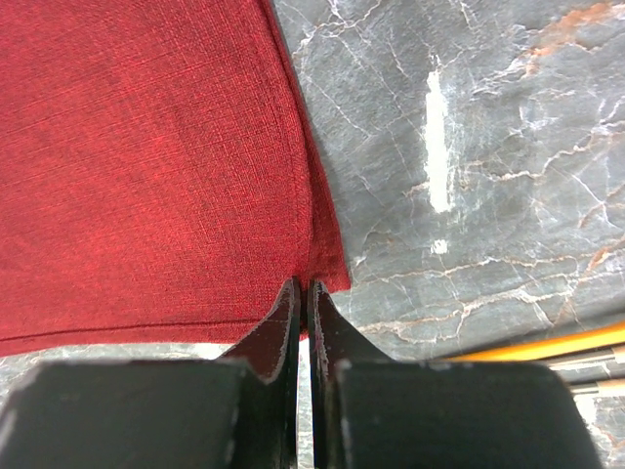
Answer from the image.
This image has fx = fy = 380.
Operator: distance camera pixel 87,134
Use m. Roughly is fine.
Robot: 0.17 m from the camera.
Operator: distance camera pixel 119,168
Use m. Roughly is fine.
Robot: 0.17 m from the camera.
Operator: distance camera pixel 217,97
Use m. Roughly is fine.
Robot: 0.15 m from the camera.
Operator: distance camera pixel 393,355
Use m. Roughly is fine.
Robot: 0.19 m from the camera.
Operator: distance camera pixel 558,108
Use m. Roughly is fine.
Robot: 0.13 m from the camera.
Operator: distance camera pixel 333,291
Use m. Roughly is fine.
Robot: 0.18 m from the camera.
